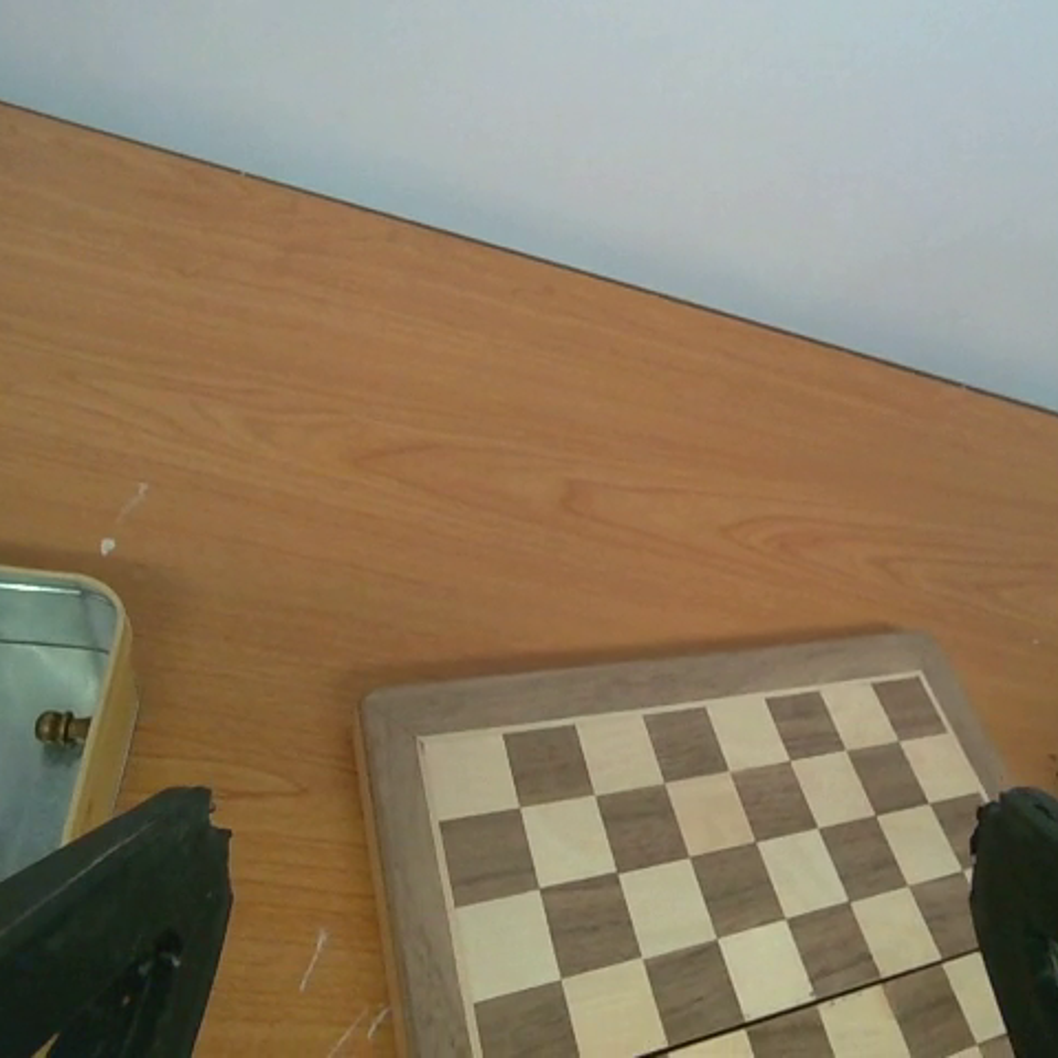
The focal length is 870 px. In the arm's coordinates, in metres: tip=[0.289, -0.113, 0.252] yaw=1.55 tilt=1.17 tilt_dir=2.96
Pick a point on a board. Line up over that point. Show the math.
Board: pixel (677, 854)
Spot straight below the gripper: below the picture
Offset right in the picture ≈ 0.106 m
Offset up in the picture ≈ 0.084 m
Picture right, in the arm's axes = (cos(yaw), sin(yaw)) = (cos(1.55), sin(1.55)) = (0.021, 1.000)
Picture up, in the arm's axes = (-sin(yaw), cos(yaw)) = (-1.000, 0.021)
Move = offset right × picture right + offset up × picture up = 0.106 × (0.021, 1.000) + 0.084 × (-1.000, 0.021) = (-0.082, 0.108) m
Target = tip + move = (0.289, -0.113) + (-0.082, 0.108) = (0.207, -0.005) m
Distance to move = √((-0.082)² + 0.108²) = 0.136 m
Already lined up (within 0.02 m)? 0.136 ≥ 0.02, so no
